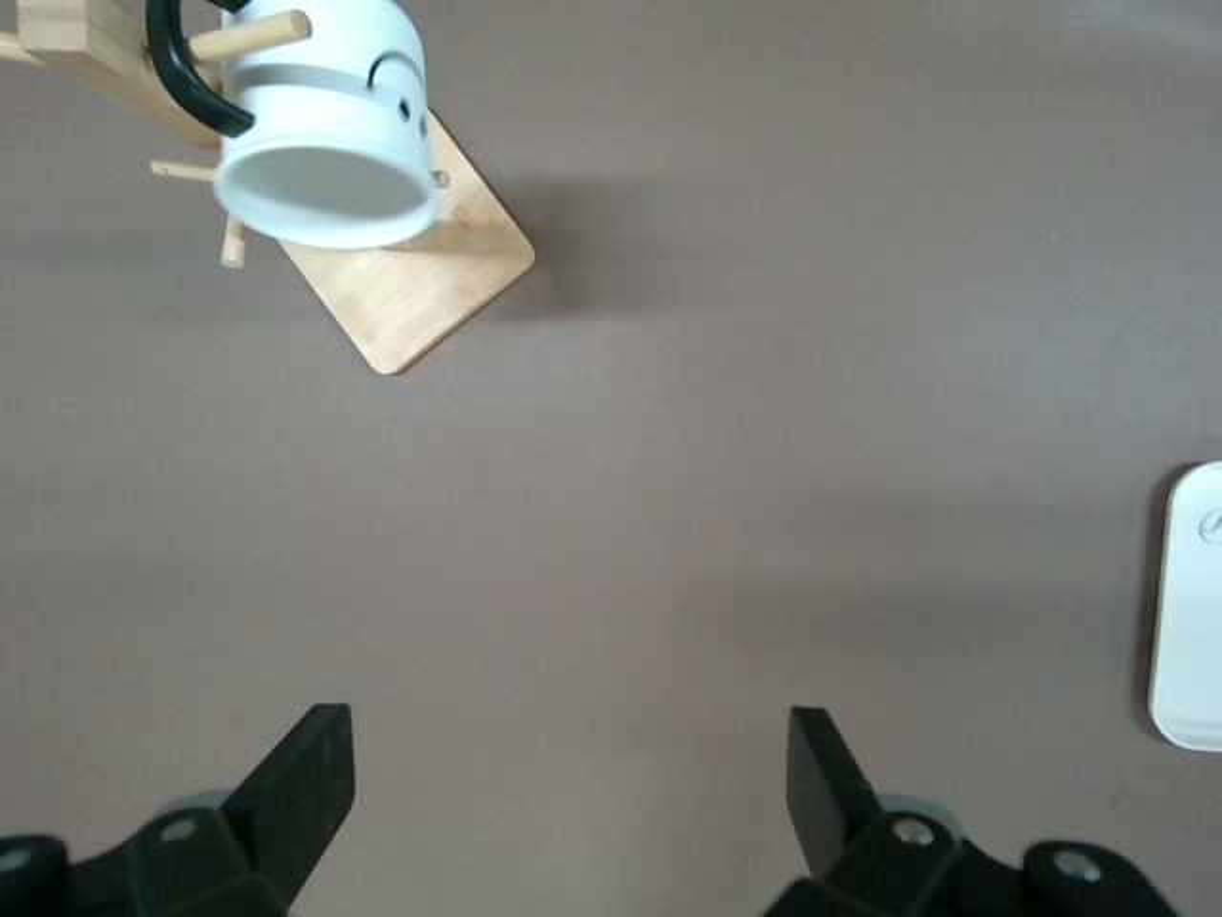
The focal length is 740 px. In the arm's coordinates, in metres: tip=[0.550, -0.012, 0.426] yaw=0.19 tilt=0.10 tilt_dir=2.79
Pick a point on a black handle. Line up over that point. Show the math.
Black handle: at (184, 85)
Going straight down, the gripper lands at: (650, 523)
Gap right in the picture ~ -0.157 m
Gap up in the picture ~ 0.204 m
Picture right, in the arm's axes = (cos(yaw), sin(yaw)) = (cos(0.19), sin(0.19)) = (0.982, 0.189)
Picture up, in the arm's axes = (-sin(yaw), cos(yaw)) = (-0.189, 0.982)
Move = gap right * picture right + gap up * picture up = -0.157 * (0.982, 0.189) + 0.204 * (-0.189, 0.982) = (-0.193, 0.171) m
Target = tip + move = (0.550, -0.012) + (-0.193, 0.171) = (0.357, 0.159) m
Length of the move = sqrt((-0.193)**2 + 0.171**2) = 0.258 m
Lined up before moving (within 0.02 m)? 0.258 >= 0.02, so no
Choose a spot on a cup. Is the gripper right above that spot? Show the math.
Cup: at (319, 119)
Going straight down, the gripper lands at: (650, 523)
Gap right in the picture ~ -0.116 m
Gap up in the picture ~ 0.198 m
Picture right, in the arm's axes = (cos(yaw), sin(yaw)) = (cos(0.19), sin(0.19)) = (0.982, 0.189)
Picture up, in the arm's axes = (-sin(yaw), cos(yaw)) = (-0.189, 0.982)
Move = gap right * picture right + gap up * picture up = -0.116 * (0.982, 0.189) + 0.198 * (-0.189, 0.982) = (-0.151, 0.173) m
Target = tip + move = (0.550, -0.012) + (-0.151, 0.173) = (0.399, 0.161) m
Length of the move = sqrt((-0.151)**2 + 0.173**2) = 0.230 m
Lined up (within 0.02 m)? 0.230 >= 0.02, so no
